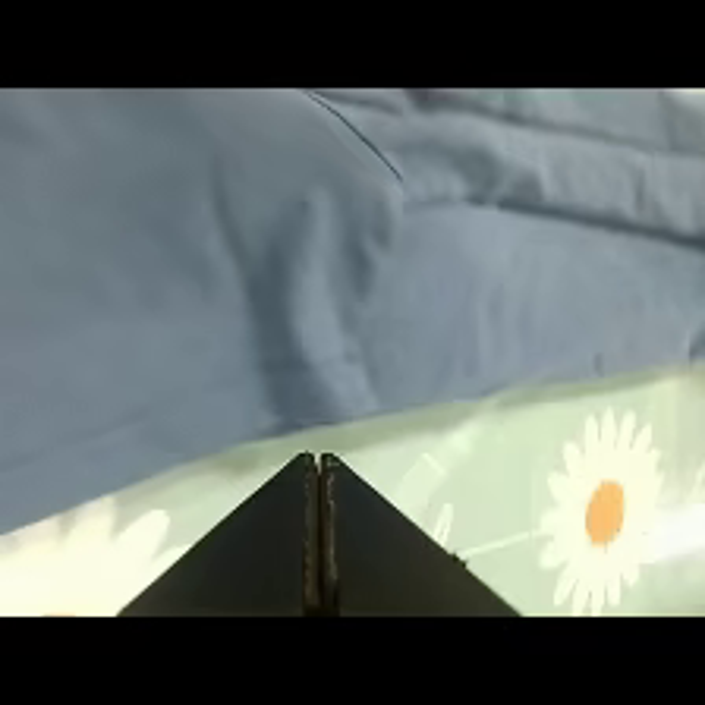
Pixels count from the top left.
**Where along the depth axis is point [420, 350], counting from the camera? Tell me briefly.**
Maybe 0.335 meters.

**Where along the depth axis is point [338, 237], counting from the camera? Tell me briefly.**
Maybe 0.303 meters.

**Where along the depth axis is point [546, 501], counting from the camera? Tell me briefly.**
Maybe 0.397 meters.

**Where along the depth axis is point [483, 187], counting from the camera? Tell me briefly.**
Maybe 0.351 meters.

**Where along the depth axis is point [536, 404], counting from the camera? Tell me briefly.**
Maybe 0.387 meters.

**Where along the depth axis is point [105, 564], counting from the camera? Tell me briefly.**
Maybe 0.252 meters.

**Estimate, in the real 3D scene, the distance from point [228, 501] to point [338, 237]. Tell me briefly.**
Best guess: 0.112 meters.

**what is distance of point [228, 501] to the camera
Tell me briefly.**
About 0.280 meters.

